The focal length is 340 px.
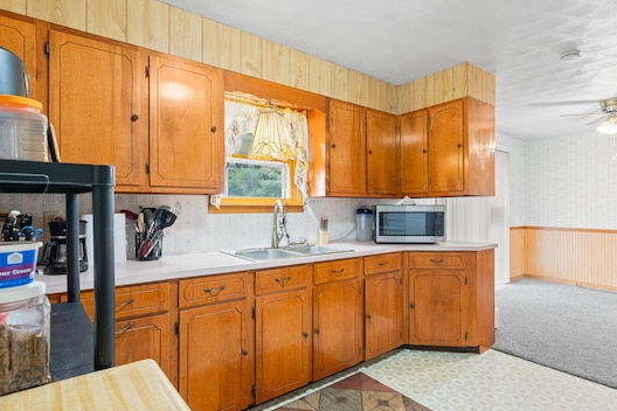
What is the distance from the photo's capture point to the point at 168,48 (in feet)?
7.00

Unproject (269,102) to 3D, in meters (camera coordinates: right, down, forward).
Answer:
(-0.31, -0.82, 2.77)

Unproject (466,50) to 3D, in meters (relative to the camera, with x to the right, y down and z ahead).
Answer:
(1.23, -1.20, 2.61)

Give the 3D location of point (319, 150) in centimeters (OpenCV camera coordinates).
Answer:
(10, -48, 298)

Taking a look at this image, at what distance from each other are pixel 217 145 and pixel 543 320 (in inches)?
150

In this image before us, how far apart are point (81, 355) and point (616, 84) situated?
14.6ft

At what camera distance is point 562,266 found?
5.35m

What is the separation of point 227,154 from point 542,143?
214 inches

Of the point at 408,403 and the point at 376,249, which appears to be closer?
the point at 408,403

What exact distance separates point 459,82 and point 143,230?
2.69 meters

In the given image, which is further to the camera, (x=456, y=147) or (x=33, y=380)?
(x=456, y=147)

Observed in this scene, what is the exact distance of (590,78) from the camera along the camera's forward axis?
9.99 feet

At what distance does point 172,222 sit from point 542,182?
5900 mm

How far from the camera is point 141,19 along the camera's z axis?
2044mm

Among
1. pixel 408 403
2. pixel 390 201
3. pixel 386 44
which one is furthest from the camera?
pixel 390 201

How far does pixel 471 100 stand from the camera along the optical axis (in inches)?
112

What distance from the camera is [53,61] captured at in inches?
69.7

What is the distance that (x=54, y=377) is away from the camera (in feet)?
1.79

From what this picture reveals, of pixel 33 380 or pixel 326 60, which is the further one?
pixel 326 60

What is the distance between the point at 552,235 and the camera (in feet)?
18.0

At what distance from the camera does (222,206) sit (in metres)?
2.64

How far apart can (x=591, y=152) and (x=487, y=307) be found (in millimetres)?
3883

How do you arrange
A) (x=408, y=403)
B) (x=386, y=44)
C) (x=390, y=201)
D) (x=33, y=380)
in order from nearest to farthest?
(x=33, y=380)
(x=408, y=403)
(x=386, y=44)
(x=390, y=201)
